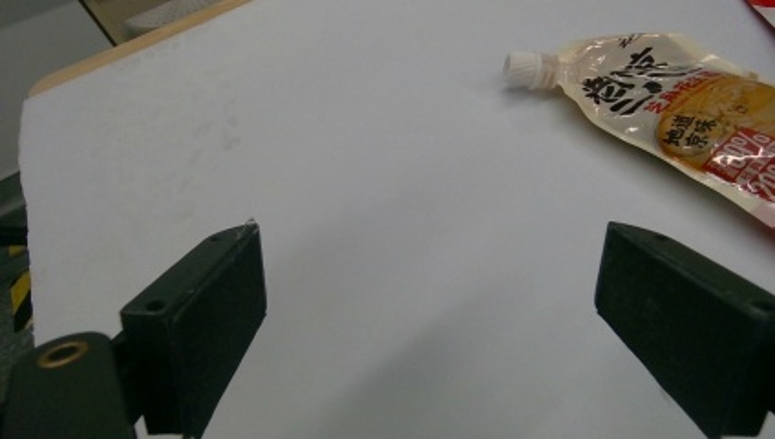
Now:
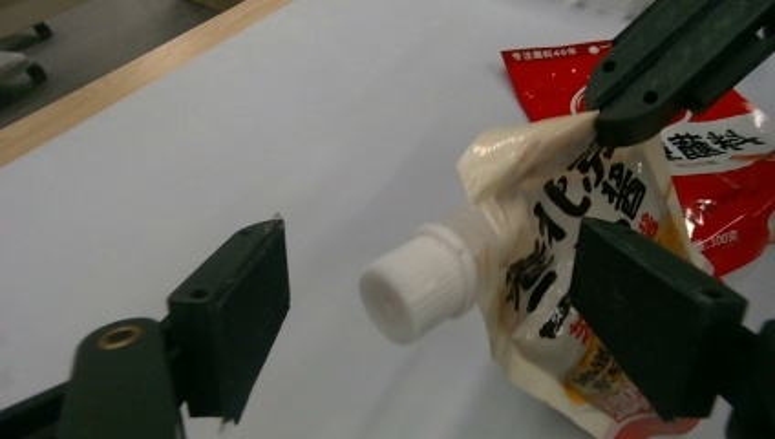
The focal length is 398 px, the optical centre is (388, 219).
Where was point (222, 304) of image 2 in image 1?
on the gripper
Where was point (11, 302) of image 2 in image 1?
[239, 82]
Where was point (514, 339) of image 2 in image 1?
moved
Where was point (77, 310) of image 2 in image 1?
[282, 90]
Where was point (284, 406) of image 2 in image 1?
[437, 165]
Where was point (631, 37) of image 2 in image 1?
out of view
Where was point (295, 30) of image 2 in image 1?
out of view
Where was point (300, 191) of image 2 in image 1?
[472, 31]
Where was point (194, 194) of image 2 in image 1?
[378, 29]
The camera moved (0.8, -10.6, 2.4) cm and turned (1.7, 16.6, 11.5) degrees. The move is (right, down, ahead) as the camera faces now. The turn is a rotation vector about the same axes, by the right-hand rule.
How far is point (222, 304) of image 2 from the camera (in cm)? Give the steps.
Same point in image 1: it moves with the camera, so can't triangulate
Estimated depth ≈ 6.5 cm
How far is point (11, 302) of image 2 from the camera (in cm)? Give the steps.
Same point in image 1: (239, 82)
Lens distortion: small
Without the rotation = (239, 82) rotated by (-1.7, -16.6, -11.5) degrees = (60, 122)
Parallax in y = 122 - 302 = -180 px
Pixels from centre = 122 - 219 = -97 px
Depth = (focal length × move down - pixels from centre × move ahead) / parallax = (398 × (-10.6) - (-97) × 2.4) / (-180) = (-4218.8 - (-232.8)) / (-180) = -3986 / (-180) = 22.1 cm
